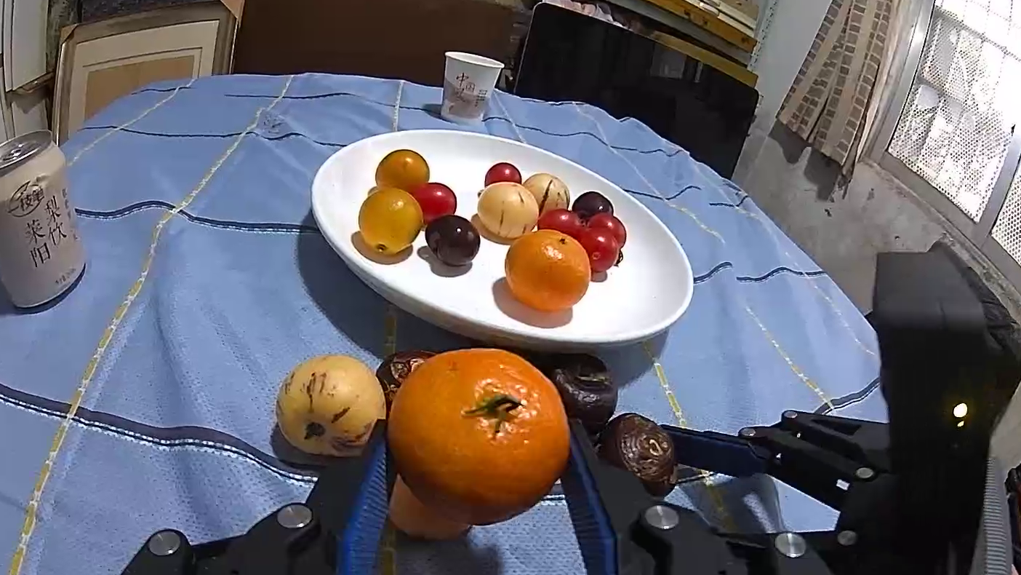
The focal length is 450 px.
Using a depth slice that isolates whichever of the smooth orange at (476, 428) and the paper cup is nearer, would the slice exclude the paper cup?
Yes
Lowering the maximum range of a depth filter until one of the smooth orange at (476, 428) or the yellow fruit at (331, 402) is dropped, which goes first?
The yellow fruit
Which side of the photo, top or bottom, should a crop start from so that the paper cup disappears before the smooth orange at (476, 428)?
Top
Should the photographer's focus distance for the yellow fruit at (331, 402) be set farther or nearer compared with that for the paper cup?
Nearer
